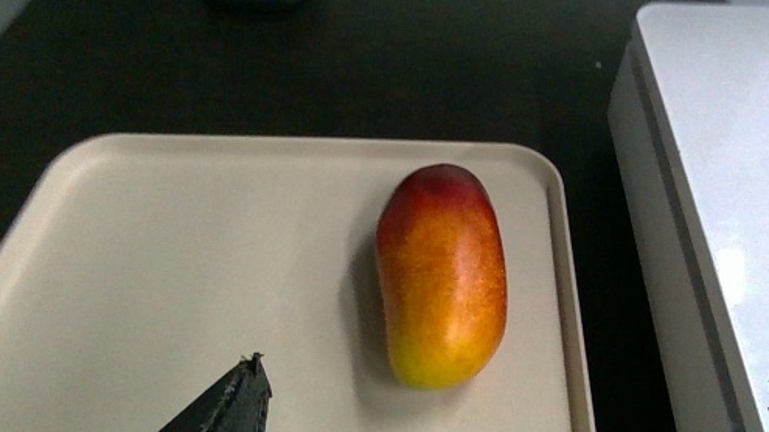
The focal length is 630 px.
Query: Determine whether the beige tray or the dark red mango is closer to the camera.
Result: the dark red mango
